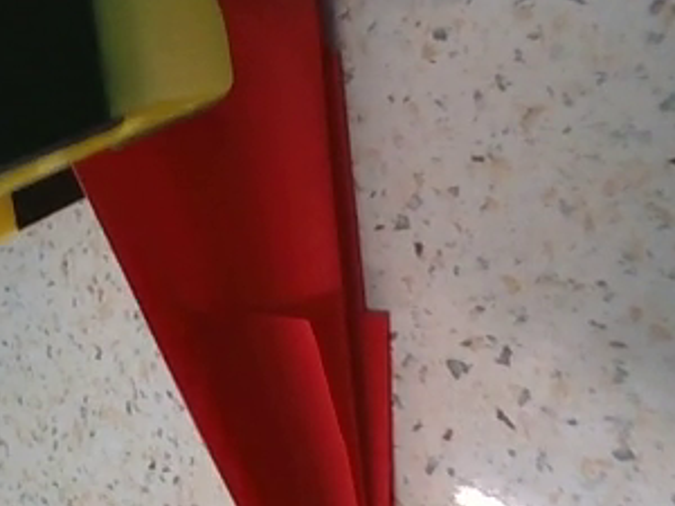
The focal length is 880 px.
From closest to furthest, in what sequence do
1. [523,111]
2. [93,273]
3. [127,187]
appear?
[523,111] < [127,187] < [93,273]

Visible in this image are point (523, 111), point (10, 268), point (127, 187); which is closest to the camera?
point (523, 111)

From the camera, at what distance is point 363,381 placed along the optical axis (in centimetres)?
15.7

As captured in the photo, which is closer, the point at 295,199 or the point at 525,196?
the point at 525,196

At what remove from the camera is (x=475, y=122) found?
0.14m

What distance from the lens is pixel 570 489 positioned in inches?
5.16

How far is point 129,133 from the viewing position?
0.385 feet

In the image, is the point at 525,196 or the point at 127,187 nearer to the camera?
the point at 525,196

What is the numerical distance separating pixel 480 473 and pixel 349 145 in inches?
2.45

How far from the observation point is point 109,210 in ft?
0.61

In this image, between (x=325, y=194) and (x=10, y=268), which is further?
(x=10, y=268)

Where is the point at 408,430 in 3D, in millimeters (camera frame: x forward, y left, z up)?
(153, -13, -31)

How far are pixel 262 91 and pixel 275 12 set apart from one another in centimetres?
1.4

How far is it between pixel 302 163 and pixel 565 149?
5.1cm

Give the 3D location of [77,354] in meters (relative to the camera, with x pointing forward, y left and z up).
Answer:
(0.229, 0.066, -0.026)

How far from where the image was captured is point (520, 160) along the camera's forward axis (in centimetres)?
13.6

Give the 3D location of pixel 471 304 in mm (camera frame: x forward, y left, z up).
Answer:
(143, -22, -9)

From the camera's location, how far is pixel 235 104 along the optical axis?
16.7cm

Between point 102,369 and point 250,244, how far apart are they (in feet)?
0.25

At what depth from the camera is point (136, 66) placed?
0.345 feet

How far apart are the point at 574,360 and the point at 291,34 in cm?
7.7

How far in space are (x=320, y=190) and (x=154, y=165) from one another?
38 millimetres

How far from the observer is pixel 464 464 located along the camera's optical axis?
0.14m
